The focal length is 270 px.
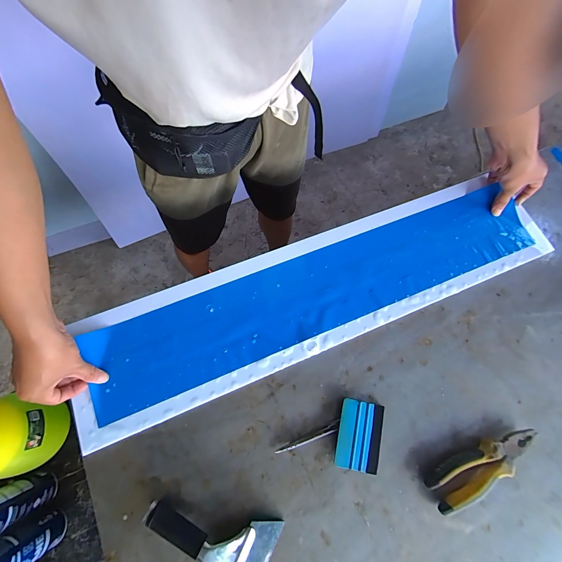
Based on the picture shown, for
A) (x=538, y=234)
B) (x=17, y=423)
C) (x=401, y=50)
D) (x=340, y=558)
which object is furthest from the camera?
(x=401, y=50)

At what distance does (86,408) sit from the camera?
0.402 metres

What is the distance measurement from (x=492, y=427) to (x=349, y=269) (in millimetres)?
341

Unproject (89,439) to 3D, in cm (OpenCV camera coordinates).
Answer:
(-28.3, 23.5, 38.7)

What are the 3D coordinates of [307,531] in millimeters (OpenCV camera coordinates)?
(37, 359, 378)

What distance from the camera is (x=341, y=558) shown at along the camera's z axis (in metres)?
0.371

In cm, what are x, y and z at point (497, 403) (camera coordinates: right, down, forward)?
(35.8, 20.4, 45.3)

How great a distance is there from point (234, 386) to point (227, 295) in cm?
15.3

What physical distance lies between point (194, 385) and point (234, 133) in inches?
16.05

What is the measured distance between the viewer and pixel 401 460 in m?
0.415

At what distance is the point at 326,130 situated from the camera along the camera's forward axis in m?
1.420

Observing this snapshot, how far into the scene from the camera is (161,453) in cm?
39.4

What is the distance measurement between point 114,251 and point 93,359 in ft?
3.342

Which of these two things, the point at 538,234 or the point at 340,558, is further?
the point at 538,234

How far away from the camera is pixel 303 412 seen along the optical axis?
42.8 cm

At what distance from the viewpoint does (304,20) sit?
276 mm

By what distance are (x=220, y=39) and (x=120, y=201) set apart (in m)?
1.193

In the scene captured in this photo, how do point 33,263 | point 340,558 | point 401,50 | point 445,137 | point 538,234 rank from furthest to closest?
point 445,137, point 401,50, point 538,234, point 340,558, point 33,263

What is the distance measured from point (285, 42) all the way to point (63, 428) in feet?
2.375

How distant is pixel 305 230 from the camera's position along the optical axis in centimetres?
139.2

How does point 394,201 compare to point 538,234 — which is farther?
point 394,201

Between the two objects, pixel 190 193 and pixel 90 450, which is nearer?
pixel 90 450

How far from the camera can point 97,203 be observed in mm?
1192
